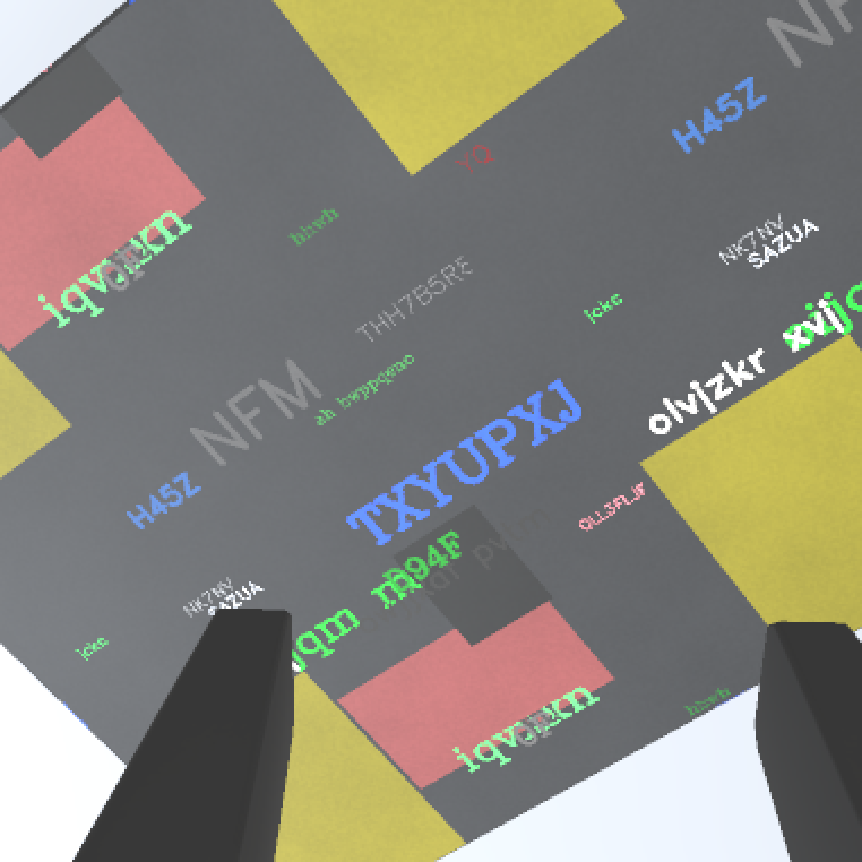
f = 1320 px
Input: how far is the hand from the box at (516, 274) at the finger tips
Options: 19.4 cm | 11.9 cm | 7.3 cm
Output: 7.3 cm
